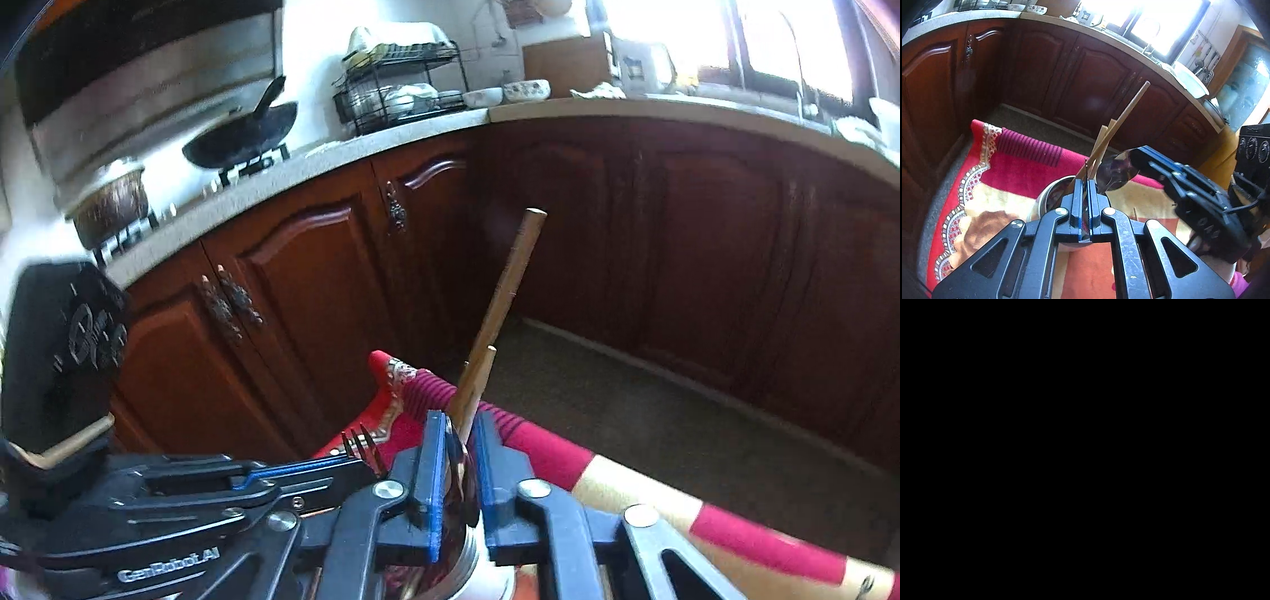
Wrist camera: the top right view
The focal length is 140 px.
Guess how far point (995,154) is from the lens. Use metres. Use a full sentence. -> The camera sees point (995,154) at a depth of 0.249 metres.
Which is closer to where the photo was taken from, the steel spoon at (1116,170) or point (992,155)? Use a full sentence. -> Depth-wise, of the steel spoon at (1116,170) and point (992,155), the nearer is the steel spoon at (1116,170).
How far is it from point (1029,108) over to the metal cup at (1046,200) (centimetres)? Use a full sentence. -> A string stretched from point (1029,108) to the metal cup at (1046,200) would measure 98.6 centimetres.
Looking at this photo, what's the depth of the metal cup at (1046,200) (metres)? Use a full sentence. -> The metal cup at (1046,200) appears at a camera distance of 0.139 metres.
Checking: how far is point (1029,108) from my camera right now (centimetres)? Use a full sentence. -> From the lens, point (1029,108) is about 97.4 centimetres away.
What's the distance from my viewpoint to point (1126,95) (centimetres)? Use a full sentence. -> Looking through the camera, point (1126,95) is about 80.3 centimetres away.
